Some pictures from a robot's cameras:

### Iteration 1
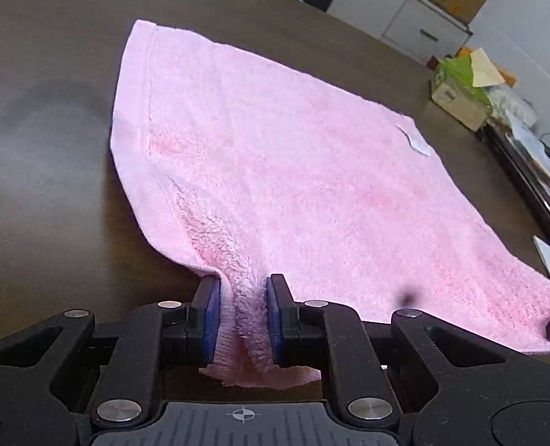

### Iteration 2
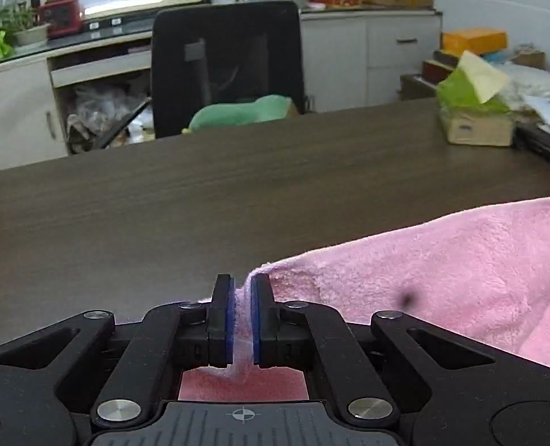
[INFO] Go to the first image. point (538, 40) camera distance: 134.6 cm
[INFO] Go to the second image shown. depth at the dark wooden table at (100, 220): 40.4 cm
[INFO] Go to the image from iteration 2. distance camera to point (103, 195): 44.6 cm
